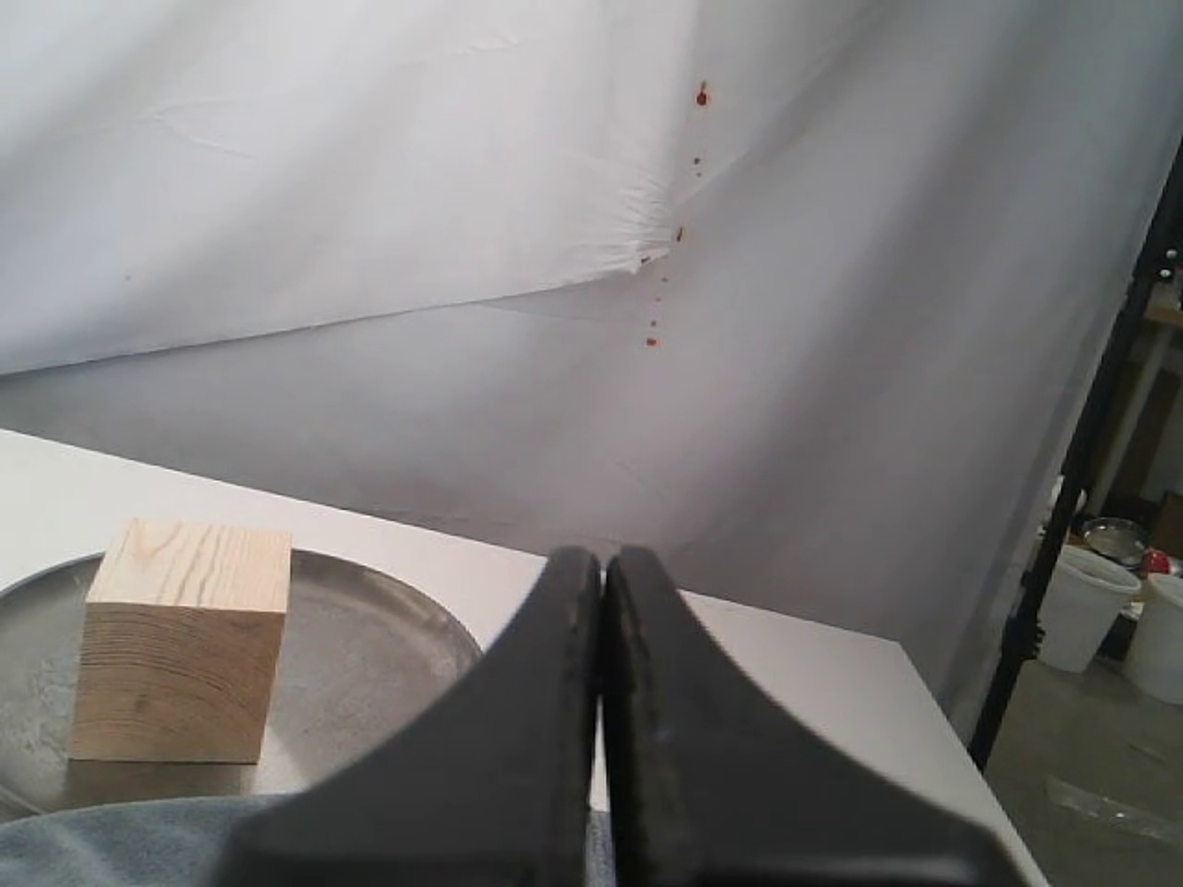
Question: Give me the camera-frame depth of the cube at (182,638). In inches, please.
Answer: About 15.5 inches from the camera.

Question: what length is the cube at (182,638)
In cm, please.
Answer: I'd put the cube at (182,638) at 11.1 centimeters.

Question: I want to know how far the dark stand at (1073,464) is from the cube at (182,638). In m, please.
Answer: Around 0.888 meters, point to point.

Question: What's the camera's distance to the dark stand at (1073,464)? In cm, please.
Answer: The camera is 96.3 centimeters from the dark stand at (1073,464).

